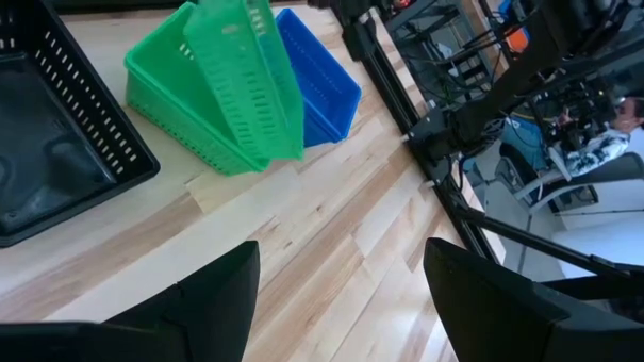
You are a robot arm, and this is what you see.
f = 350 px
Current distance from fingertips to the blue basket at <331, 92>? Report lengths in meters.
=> 0.441
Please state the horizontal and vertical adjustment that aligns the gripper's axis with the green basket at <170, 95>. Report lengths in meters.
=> 0.131 left / 0.035 up
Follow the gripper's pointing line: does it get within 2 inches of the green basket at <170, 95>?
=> No.
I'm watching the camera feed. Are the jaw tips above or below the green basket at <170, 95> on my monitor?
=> Below.
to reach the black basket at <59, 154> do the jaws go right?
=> No.
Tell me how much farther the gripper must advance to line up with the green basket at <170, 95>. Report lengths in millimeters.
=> 211
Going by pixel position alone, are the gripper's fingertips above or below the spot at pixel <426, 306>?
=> Above.
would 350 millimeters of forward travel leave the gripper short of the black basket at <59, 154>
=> No.
